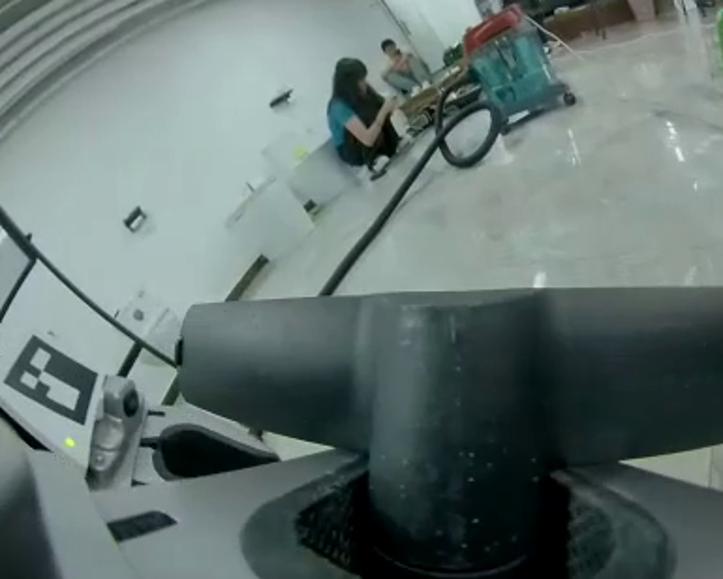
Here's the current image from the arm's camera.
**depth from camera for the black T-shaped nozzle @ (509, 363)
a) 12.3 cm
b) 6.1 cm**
b

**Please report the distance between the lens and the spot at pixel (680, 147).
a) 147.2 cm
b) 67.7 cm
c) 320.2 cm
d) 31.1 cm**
d

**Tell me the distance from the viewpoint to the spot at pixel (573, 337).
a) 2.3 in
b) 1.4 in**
a

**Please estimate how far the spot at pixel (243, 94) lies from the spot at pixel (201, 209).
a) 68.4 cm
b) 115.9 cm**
b

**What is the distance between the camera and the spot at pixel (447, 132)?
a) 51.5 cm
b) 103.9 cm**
b

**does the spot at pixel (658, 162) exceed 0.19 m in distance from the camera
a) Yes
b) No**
a

